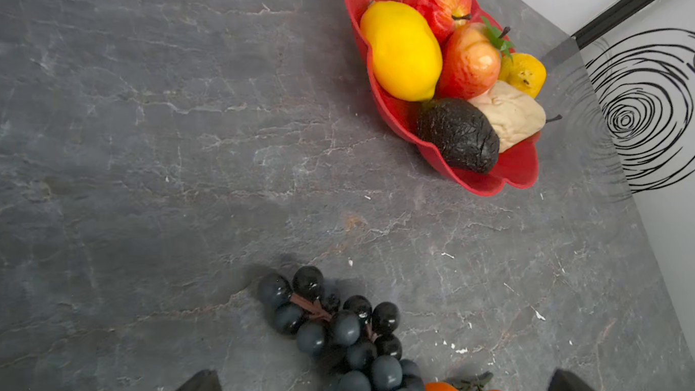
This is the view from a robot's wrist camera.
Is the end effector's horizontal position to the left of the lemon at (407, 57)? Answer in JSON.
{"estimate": true}

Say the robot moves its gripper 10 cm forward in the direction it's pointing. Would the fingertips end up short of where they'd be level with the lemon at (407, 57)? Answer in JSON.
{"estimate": true}

